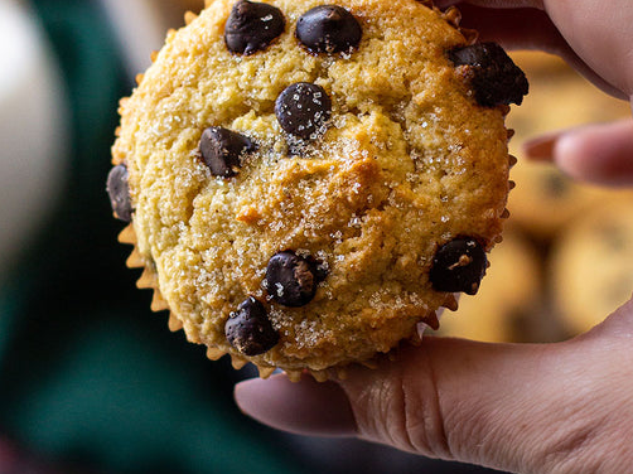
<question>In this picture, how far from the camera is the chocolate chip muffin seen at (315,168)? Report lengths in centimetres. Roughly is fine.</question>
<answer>19</answer>
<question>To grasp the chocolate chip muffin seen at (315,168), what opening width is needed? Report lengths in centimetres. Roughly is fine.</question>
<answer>7</answer>
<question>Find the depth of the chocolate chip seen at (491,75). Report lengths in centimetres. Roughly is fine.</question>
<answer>20</answer>
